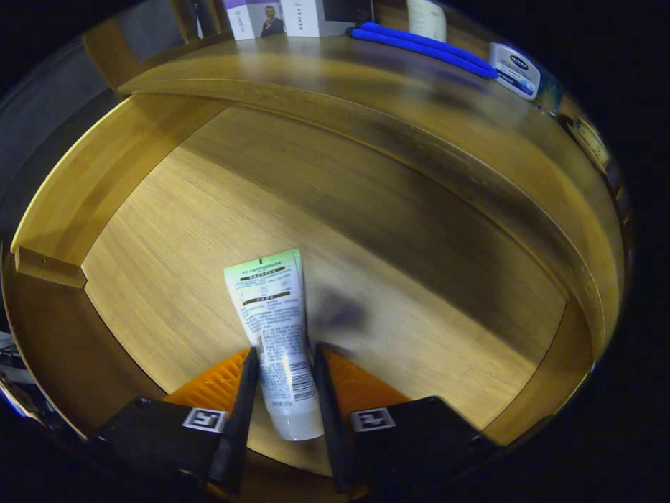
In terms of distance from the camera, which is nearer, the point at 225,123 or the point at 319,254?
the point at 319,254

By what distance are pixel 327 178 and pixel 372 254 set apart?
0.08 metres

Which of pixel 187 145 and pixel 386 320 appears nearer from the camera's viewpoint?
pixel 386 320

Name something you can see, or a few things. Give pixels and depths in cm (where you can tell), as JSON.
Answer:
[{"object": "small white packet", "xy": [515, 69]}, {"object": "worktop", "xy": [371, 83]}, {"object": "drawer", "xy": [228, 205], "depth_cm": 16.9}, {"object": "white tube", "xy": [274, 328], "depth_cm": 12.8}]

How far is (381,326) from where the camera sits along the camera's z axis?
0.15m

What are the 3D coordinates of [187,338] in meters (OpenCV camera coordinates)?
(-0.103, 0.072, 0.134)

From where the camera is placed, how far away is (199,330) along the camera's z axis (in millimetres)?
137

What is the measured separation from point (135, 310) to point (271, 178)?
0.17 m

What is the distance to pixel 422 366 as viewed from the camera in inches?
5.49

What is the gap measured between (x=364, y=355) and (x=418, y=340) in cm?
3.9

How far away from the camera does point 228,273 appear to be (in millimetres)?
145

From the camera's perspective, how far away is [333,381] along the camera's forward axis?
0.318 feet

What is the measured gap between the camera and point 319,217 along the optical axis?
6.69 inches

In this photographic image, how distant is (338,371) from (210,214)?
158mm

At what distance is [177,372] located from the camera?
0.405ft

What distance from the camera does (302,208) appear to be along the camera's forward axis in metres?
0.17

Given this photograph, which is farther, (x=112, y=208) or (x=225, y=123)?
(x=225, y=123)

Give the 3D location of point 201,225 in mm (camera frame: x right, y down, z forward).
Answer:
(-103, -24, 162)
